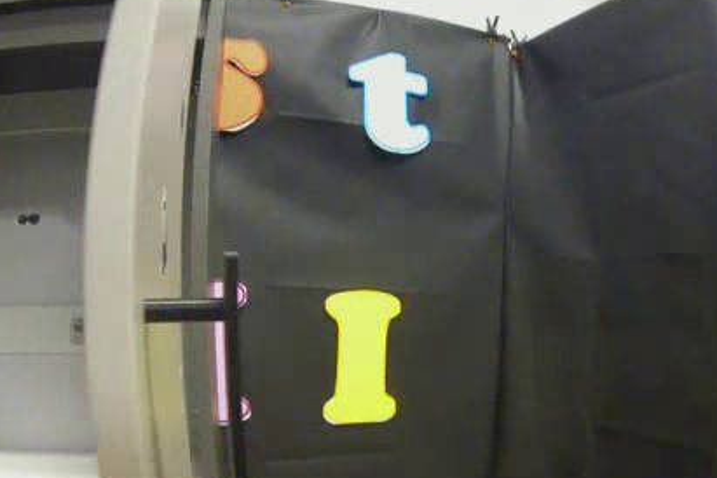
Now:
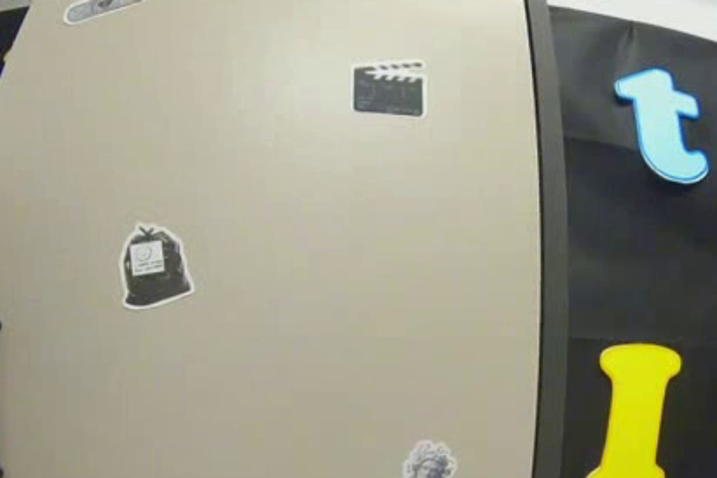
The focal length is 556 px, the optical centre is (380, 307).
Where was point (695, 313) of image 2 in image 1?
[415, 262]
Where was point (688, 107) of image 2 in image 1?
[418, 86]
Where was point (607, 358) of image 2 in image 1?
[332, 303]
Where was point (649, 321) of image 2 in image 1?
[369, 271]
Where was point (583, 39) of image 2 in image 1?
[328, 27]
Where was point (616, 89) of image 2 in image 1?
[349, 73]
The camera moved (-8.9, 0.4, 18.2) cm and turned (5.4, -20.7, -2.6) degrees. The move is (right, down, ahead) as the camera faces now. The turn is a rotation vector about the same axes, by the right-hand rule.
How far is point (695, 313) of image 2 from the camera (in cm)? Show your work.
Same point in image 1: (415, 262)
Lens distortion: too large to triangulate
Depth ≈ 90.7 cm
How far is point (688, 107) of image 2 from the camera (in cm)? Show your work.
Same point in image 1: (418, 86)
Lens distortion: too large to triangulate
Depth ≈ 91.7 cm
